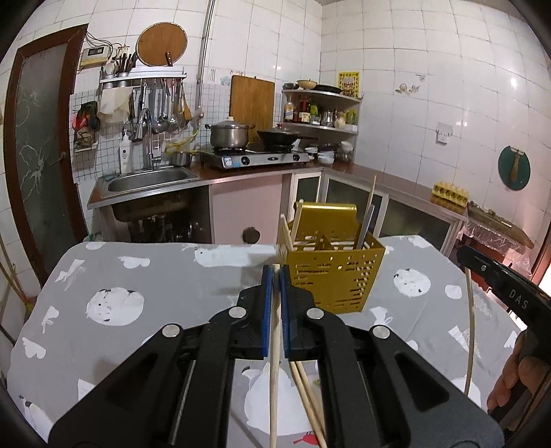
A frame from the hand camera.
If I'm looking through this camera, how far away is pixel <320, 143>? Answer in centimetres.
About 207.8 cm.
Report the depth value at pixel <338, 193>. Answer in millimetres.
About 1543 mm.
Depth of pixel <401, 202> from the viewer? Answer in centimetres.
About 115.5 cm.
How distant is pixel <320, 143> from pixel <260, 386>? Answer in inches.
About 85.6 in.
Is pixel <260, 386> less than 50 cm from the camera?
Yes.
